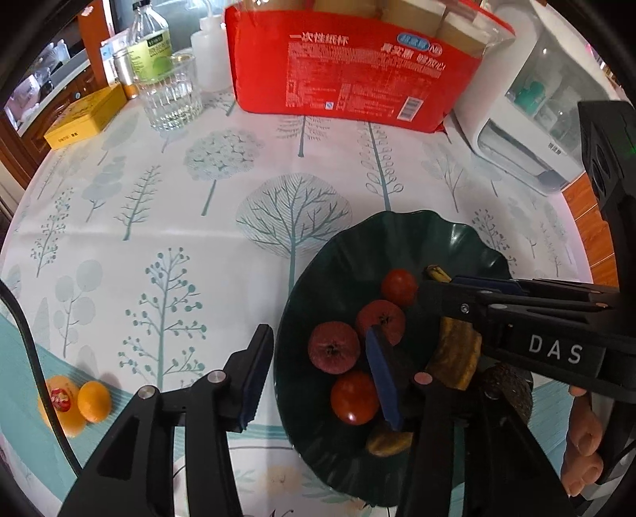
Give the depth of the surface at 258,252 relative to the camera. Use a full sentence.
The camera sees the surface at 258,252 at a depth of 8 in.
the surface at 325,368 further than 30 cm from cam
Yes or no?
no
